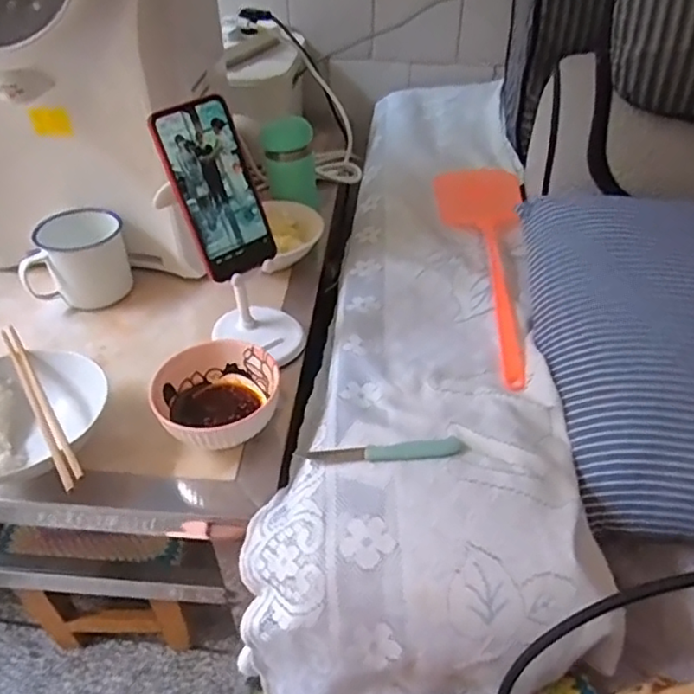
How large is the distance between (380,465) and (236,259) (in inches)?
9.71

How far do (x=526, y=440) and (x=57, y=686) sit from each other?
0.811 m

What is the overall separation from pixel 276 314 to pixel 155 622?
52.9 centimetres

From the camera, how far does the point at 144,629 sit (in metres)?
0.911

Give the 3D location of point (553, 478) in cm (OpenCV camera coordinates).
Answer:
(17.8, 11.4, 52.2)

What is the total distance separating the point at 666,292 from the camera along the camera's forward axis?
2.785 ft

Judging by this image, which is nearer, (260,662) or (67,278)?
(260,662)

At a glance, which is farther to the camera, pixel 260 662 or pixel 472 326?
pixel 472 326

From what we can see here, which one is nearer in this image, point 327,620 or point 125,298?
point 327,620

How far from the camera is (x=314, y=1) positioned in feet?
3.406

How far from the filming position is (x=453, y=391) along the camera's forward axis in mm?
597

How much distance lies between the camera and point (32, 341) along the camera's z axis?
68.3 cm

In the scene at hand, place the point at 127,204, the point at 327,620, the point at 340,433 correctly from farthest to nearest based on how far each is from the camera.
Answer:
the point at 127,204, the point at 340,433, the point at 327,620

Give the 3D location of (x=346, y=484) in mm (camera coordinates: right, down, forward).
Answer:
(0, 113, 499)

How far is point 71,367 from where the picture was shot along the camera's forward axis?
0.589 m

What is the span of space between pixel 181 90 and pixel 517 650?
24.83 inches

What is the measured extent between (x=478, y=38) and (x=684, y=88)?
0.435 metres

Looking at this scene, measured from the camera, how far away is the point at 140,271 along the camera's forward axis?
0.772m

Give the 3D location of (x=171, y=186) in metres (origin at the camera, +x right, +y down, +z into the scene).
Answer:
(-0.161, -0.148, 0.558)

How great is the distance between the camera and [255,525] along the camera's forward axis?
503 mm

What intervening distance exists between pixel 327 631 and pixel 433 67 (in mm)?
955

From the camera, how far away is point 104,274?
723mm

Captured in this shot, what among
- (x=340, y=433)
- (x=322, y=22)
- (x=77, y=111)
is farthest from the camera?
(x=322, y=22)
